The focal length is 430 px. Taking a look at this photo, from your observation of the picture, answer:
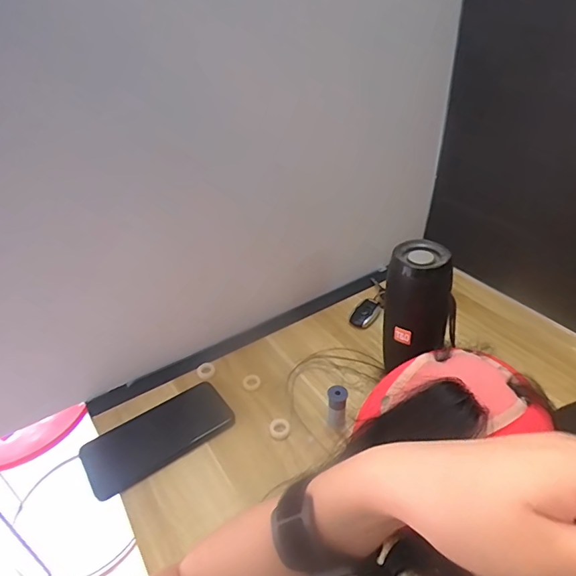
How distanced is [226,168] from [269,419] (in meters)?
0.291

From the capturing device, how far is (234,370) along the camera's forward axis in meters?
0.572

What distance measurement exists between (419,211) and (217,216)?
41.1cm

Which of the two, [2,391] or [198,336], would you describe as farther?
[198,336]

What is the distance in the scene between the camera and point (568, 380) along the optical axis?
1.785ft

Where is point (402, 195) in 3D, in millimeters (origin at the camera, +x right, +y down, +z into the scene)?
(181, -146, 680)

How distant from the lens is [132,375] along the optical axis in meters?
0.562

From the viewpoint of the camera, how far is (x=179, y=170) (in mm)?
315

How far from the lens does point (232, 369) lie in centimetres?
57.5

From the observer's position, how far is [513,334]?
0.599 meters

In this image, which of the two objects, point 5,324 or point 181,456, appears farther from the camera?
point 181,456

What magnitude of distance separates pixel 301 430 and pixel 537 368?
0.323m

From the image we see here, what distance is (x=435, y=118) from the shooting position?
0.640 meters

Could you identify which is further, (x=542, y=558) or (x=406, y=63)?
(x=406, y=63)

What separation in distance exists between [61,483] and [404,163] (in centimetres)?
130.3

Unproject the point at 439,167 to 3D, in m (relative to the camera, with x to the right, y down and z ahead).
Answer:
(0.241, -0.193, 0.686)

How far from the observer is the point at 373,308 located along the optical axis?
2.119ft

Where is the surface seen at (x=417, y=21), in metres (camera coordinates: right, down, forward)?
(0.162, -0.332, 0.536)

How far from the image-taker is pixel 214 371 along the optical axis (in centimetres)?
57.6

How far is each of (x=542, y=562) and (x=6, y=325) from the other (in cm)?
43.0

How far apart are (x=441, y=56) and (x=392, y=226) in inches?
9.71

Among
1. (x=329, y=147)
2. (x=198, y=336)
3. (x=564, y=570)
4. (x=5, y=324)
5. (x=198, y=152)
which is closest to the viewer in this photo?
(x=564, y=570)

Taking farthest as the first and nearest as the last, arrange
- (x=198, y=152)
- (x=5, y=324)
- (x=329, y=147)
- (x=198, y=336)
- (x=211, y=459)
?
1. (x=198, y=336)
2. (x=329, y=147)
3. (x=211, y=459)
4. (x=5, y=324)
5. (x=198, y=152)
